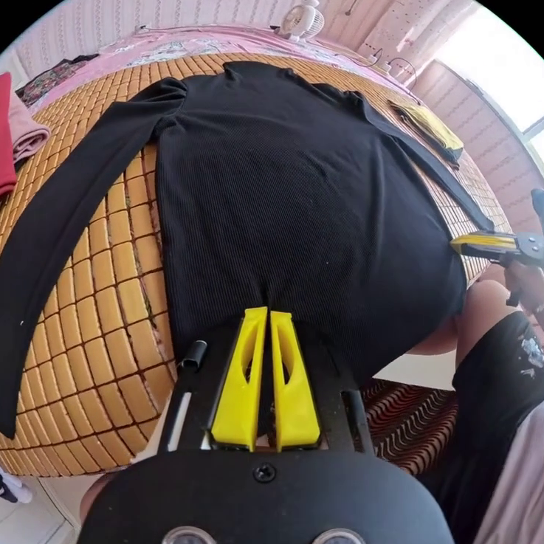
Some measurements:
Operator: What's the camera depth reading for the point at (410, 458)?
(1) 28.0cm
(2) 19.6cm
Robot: (2) 19.6cm
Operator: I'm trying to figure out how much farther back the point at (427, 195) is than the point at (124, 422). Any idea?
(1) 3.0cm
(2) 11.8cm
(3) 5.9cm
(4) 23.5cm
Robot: (4) 23.5cm
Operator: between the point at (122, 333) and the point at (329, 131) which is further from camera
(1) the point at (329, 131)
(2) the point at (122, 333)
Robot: (1) the point at (329, 131)
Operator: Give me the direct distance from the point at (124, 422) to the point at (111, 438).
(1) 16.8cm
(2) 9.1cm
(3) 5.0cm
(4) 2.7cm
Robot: (4) 2.7cm
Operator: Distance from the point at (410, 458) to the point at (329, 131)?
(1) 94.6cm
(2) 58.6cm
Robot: (2) 58.6cm
